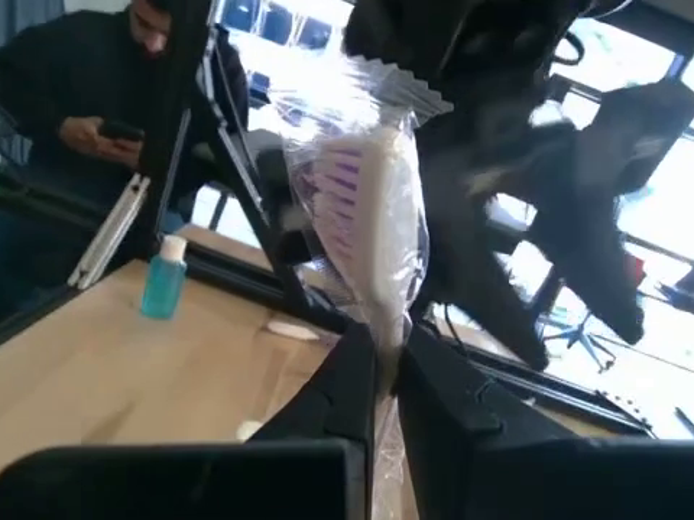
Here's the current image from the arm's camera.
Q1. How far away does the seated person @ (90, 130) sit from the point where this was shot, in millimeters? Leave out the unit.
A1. 1049

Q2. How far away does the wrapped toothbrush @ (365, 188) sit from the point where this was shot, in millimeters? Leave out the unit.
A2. 92

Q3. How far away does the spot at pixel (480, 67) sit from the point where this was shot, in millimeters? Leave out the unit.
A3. 184

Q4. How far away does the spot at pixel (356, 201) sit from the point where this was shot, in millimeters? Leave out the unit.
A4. 93

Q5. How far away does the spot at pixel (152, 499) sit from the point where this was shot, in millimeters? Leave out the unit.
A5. 35

